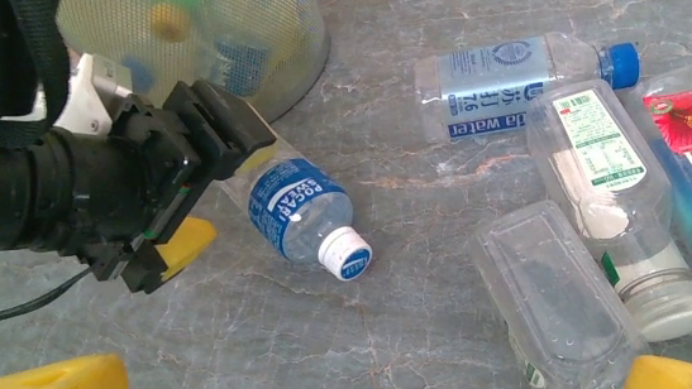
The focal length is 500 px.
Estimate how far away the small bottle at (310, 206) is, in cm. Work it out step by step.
True size ≈ 5.9 cm
Edges: (273, 245), (335, 182)
Size in pixels = √((335 − 273)² + (245 − 182)²) = 88 px
Distance from the camera = focal length × true size / size in pixels = 500 × 5.9 / 88 = 33.5 cm
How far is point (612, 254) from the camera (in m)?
0.276
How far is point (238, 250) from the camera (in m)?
0.398
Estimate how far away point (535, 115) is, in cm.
32.9
